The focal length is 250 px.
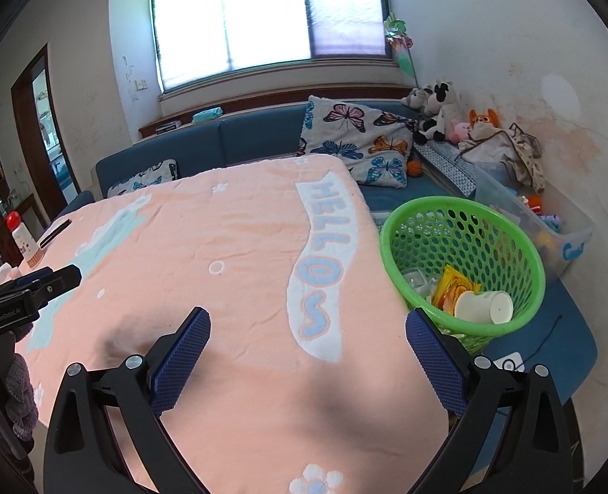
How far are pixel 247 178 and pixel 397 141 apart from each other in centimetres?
92.3

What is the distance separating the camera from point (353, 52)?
5.044 ft

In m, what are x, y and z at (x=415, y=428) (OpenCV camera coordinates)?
(0.093, 0.154, 0.150)

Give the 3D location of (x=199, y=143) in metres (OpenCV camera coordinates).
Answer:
(-0.608, -0.592, 1.241)

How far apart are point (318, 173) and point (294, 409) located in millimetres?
468

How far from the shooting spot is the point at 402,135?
1119mm

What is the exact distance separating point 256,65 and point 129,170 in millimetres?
1294

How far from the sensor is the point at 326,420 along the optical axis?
0.169 m

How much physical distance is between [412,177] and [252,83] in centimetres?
144.2

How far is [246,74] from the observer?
1.557m

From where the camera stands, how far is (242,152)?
1.276 meters

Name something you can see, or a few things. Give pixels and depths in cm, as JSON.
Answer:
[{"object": "paper cup", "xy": [484, 307], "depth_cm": 26.6}, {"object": "green basket", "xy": [462, 207], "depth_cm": 37.0}, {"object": "peach-covered table", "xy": [226, 243], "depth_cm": 37.3}]

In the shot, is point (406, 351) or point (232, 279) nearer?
point (406, 351)

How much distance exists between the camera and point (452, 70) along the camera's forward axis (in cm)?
88.6

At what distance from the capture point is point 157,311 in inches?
10.85

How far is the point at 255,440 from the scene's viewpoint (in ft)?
0.516

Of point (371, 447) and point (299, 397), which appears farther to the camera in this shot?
point (299, 397)

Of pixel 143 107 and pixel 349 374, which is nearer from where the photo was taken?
pixel 349 374
